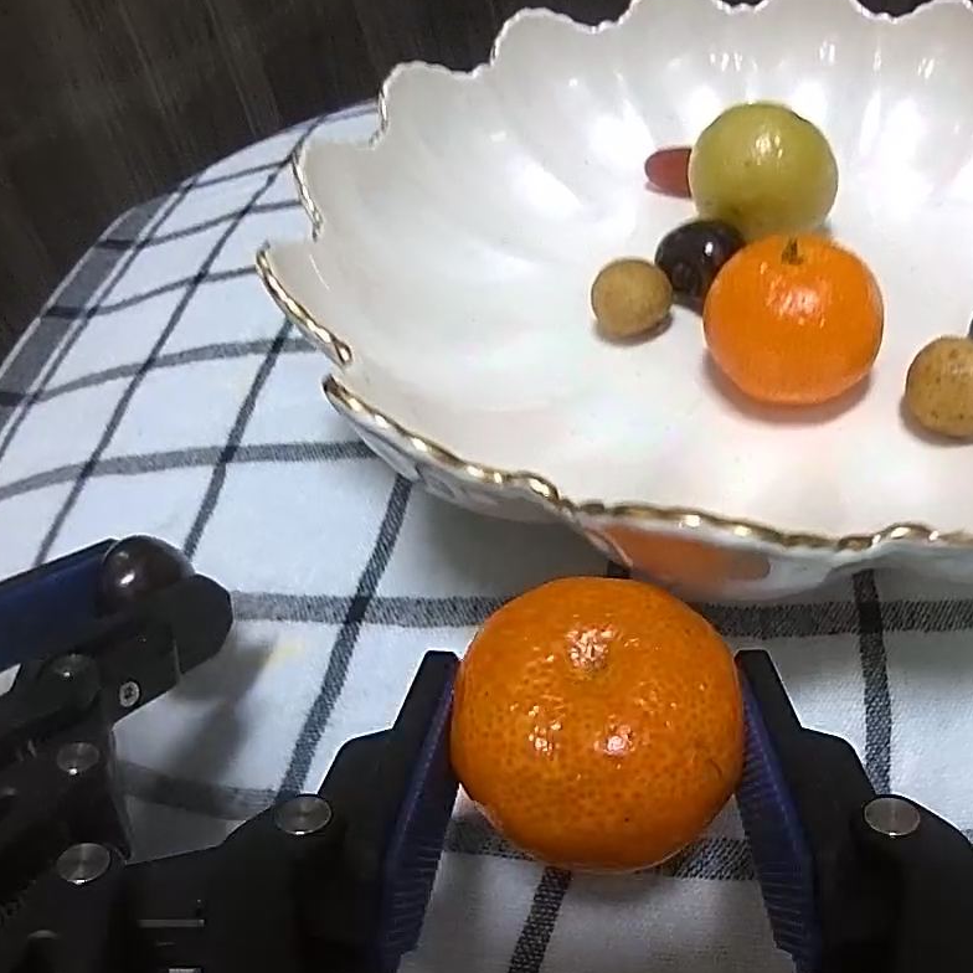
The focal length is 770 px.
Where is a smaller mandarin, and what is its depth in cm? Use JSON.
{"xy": [793, 312], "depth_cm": 17.4}
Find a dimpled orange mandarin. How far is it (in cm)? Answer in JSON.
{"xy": [593, 693], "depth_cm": 9.3}
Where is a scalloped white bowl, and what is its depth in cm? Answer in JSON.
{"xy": [456, 250], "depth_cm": 23.9}
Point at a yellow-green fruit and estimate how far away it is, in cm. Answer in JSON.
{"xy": [758, 171], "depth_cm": 21.1}
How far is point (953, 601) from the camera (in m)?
0.158
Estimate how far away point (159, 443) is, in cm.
22.5
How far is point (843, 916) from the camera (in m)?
0.061
